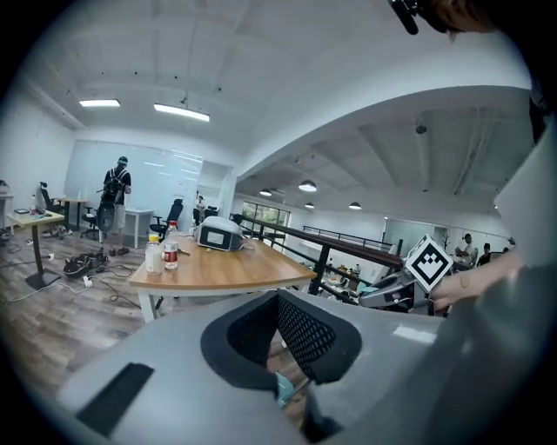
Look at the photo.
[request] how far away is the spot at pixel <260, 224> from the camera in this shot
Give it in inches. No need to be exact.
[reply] 87in
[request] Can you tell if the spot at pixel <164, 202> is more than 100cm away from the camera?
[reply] Yes
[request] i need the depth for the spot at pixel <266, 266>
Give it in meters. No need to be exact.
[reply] 0.85m
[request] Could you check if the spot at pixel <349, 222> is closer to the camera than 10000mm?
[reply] Yes
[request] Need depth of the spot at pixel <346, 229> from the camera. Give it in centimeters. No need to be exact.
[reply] 669cm
